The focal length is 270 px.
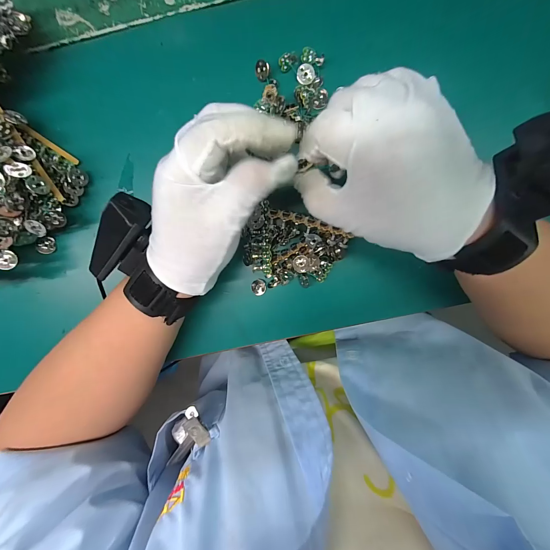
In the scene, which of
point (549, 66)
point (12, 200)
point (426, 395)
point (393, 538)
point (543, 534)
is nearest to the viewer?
point (543, 534)

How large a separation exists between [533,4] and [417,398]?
334 mm

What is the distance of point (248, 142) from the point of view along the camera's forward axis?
0.474 ft

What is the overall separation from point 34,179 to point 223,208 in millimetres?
176

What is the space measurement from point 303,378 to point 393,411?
0.069 meters

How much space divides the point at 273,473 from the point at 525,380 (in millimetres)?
190

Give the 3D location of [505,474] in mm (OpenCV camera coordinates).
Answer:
(121, 105, 144)

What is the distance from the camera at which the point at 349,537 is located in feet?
0.502

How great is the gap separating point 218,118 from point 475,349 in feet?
0.856

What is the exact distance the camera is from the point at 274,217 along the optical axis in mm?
237

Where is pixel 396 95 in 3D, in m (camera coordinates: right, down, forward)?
(0.062, -0.092, 0.140)

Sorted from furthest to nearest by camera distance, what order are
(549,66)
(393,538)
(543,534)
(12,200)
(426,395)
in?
(549,66), (12,200), (426,395), (393,538), (543,534)

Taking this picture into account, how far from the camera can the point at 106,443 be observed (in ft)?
0.756

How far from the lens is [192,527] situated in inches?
6.46

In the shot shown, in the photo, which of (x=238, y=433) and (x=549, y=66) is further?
(x=549, y=66)

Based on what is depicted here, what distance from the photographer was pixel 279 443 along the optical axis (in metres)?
0.188

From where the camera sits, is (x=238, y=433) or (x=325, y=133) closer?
(x=325, y=133)

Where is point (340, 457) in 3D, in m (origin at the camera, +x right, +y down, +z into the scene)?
(0.044, 0.122, 0.183)

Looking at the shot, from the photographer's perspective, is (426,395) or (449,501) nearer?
(449,501)

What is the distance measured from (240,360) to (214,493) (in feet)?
0.384

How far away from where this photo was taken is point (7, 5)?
0.217 metres

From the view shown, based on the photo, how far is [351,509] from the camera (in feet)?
0.540

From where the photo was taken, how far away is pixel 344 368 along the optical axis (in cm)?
22.2
